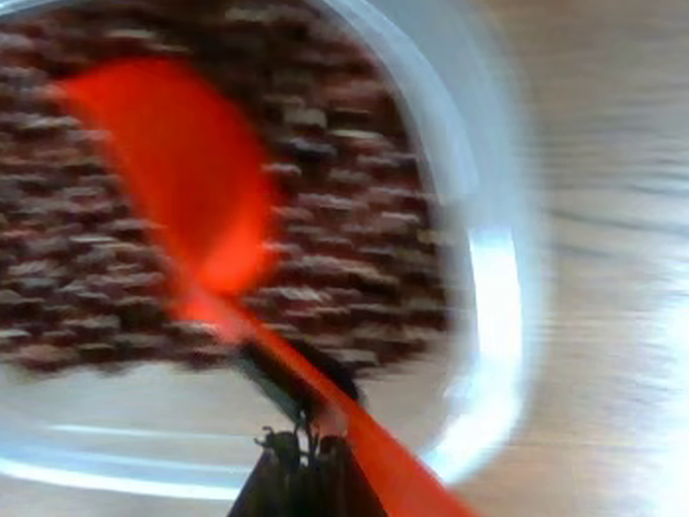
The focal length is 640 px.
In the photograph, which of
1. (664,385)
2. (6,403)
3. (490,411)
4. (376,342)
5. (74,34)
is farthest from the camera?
(490,411)

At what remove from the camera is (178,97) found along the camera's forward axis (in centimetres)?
12.4

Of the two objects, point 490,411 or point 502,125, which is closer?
point 502,125

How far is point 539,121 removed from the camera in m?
0.155

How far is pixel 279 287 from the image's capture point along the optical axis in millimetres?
139

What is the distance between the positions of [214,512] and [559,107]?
0.235 m

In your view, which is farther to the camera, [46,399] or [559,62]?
[46,399]

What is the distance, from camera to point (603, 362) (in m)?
0.193

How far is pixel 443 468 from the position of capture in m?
0.237

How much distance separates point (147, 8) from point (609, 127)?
0.350ft

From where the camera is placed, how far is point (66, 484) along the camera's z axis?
31.7 cm

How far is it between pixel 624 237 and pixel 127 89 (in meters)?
0.126

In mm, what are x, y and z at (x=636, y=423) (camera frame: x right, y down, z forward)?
(90, 51, 204)

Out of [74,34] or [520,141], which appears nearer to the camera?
[74,34]

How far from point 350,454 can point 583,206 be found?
107 millimetres

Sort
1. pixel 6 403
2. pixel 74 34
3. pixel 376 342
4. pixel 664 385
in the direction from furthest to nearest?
pixel 664 385
pixel 6 403
pixel 376 342
pixel 74 34

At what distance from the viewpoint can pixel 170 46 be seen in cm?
12.0

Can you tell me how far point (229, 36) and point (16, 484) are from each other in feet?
1.005

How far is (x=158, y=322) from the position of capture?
15.7 centimetres

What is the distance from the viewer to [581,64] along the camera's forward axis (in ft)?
0.477

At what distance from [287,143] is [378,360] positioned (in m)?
0.052

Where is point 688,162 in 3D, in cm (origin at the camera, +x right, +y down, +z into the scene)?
(8.1, -2.3, 15.3)

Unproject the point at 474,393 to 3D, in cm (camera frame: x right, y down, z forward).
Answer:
(4.2, 4.4, 21.2)
